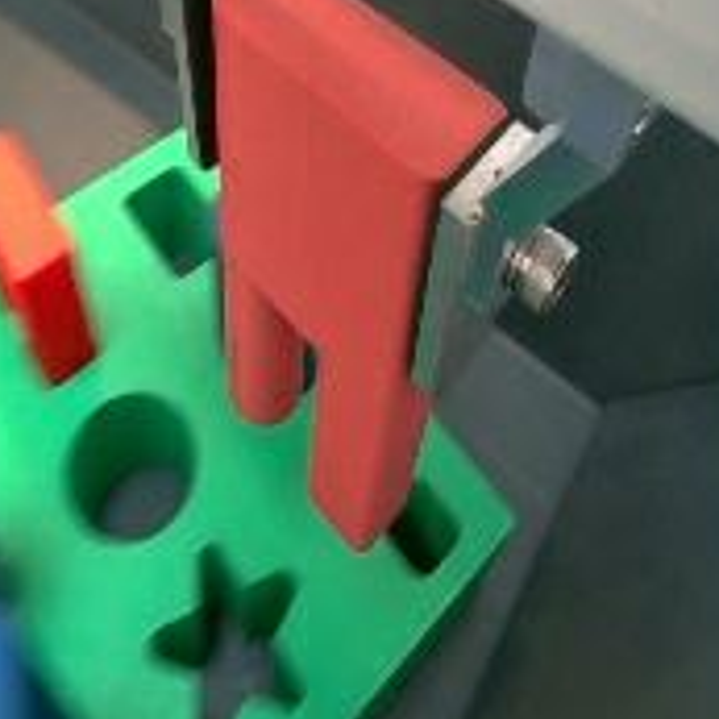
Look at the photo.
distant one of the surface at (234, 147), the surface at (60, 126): the surface at (60, 126)
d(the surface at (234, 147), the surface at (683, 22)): 0.097 m
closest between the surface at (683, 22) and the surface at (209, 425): the surface at (683, 22)
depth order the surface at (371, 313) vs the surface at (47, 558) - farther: the surface at (47, 558)
